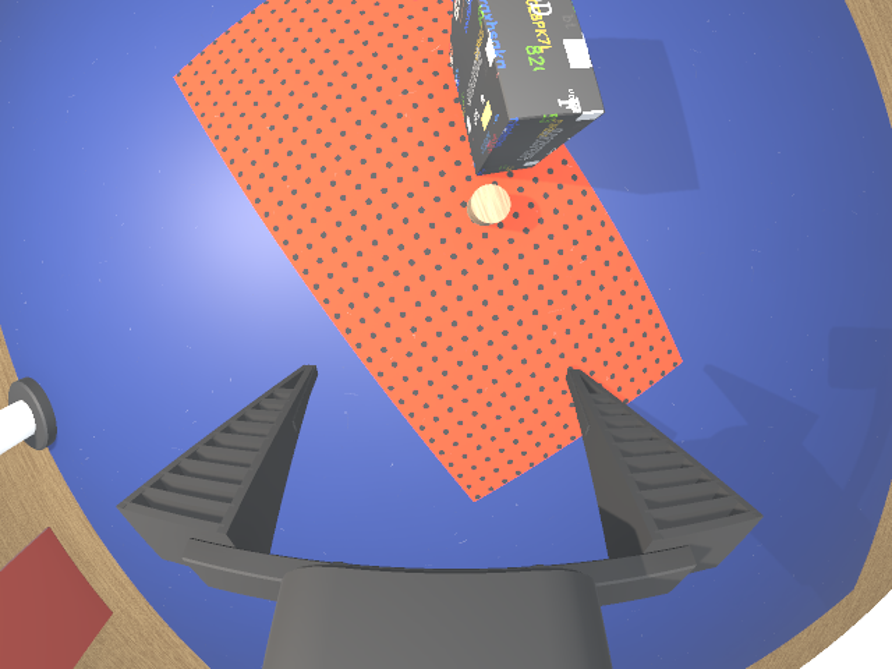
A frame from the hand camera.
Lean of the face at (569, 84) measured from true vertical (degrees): 90
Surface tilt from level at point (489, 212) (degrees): 0
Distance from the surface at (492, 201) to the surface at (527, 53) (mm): 119
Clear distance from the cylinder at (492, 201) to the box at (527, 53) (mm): 12
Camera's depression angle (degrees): 78
